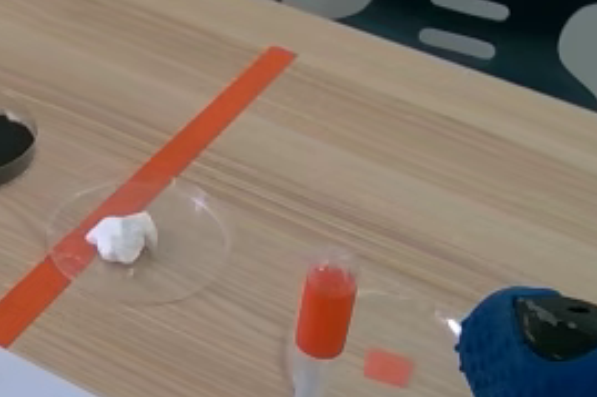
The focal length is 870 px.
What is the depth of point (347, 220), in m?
0.472
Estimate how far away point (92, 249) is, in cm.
43.1
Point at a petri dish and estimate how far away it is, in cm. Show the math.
Location: (189, 256)
Edges: (50, 247), (229, 238)
Apparent size = sqrt((229 - 50)**2 + (247 - 238)**2) = 179 px
Real size ~ 9.1 cm
Depth = focal length * real size / apparent size = 870 * 9.1 / 179 = 44.2 cm
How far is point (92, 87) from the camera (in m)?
0.538
